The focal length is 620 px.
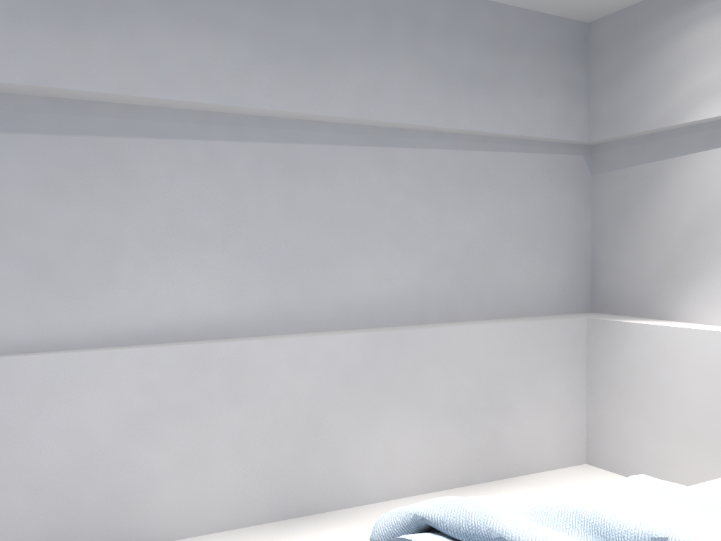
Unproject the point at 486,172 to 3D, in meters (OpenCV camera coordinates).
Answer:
(0.76, -0.58, 3.73)

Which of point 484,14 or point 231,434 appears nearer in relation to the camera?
point 231,434

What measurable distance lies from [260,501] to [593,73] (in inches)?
126

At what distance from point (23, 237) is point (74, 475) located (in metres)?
1.04

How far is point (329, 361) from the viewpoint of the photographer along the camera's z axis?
3154mm

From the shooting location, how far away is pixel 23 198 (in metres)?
2.65

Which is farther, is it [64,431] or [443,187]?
[443,187]

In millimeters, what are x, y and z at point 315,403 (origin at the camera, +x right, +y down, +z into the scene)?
(-224, 665, 3129)

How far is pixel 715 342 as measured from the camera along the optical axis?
317cm

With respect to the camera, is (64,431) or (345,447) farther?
(345,447)

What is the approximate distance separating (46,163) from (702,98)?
3254mm

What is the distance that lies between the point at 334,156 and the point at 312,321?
876mm

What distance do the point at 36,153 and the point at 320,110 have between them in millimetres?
1293

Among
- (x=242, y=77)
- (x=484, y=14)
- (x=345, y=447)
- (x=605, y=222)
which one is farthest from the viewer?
(x=605, y=222)

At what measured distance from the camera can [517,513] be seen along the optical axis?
203cm

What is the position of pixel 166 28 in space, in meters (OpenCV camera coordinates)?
(-0.85, -1.06, 2.74)

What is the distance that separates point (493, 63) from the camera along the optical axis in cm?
360

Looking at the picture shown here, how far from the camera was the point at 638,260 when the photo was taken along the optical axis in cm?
380

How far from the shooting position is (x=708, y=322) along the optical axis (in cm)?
340

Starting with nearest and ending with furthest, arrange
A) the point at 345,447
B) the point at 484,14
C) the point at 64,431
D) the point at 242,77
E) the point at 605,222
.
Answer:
the point at 64,431 < the point at 242,77 < the point at 345,447 < the point at 484,14 < the point at 605,222

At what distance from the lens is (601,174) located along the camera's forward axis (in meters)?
4.03

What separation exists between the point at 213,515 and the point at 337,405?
30.7 inches

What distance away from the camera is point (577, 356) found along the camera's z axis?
379cm
